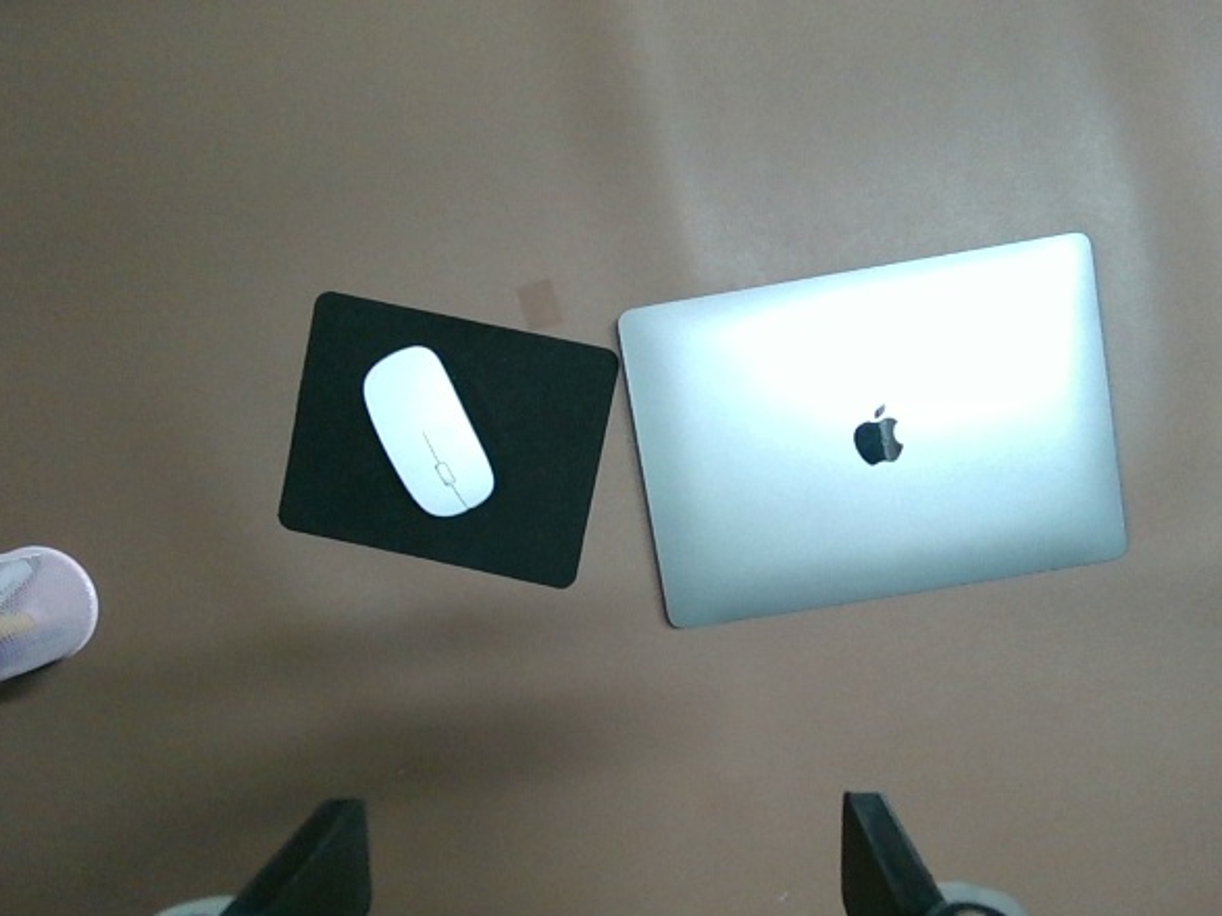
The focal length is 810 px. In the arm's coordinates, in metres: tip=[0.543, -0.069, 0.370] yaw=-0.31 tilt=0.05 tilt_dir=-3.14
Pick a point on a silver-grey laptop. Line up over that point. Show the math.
Silver-grey laptop: at (883, 431)
Going straight down, the gripper lands at: (672, 544)
Offset right in the picture ≈ 0.137 m
Offset up in the picture ≈ 0.071 m
Picture right, in the arm's axes = (cos(yaw), sin(yaw)) = (cos(-0.31), sin(-0.31)) = (0.952, -0.305)
Picture up, in the arm's axes = (-sin(yaw), cos(yaw)) = (0.305, 0.952)
Move = offset right × picture right + offset up × picture up = 0.137 × (0.952, -0.305) + 0.071 × (0.305, 0.952) = (0.152, 0.026) m
New position = tip + move = (0.543, -0.069) + (0.152, 0.026) = (0.695, -0.043) m
Distance to move = √(0.152² + 0.026²) = 0.154 m
Already lined up (within 0.02 m)? 0.154 ≥ 0.02, so no
